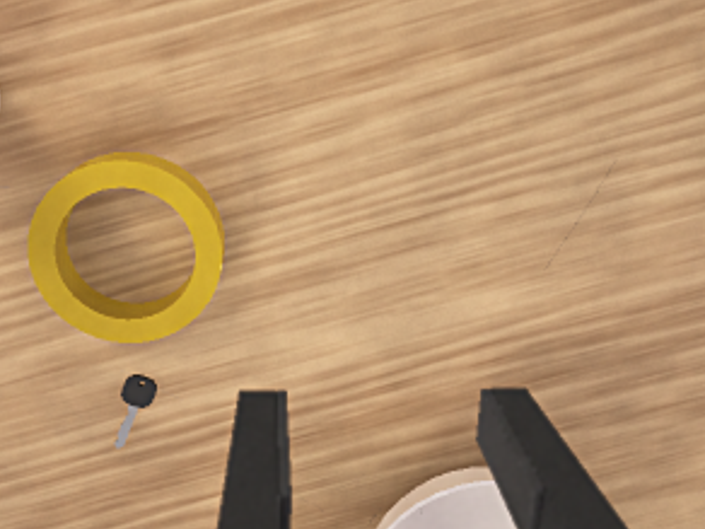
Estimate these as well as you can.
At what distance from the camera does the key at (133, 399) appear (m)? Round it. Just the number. 0.47
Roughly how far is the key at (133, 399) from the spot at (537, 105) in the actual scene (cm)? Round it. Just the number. 29
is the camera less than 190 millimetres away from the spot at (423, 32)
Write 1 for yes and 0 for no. 0
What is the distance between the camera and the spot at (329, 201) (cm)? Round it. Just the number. 44
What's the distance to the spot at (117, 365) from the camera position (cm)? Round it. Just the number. 46
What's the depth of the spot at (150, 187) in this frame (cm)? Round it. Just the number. 40
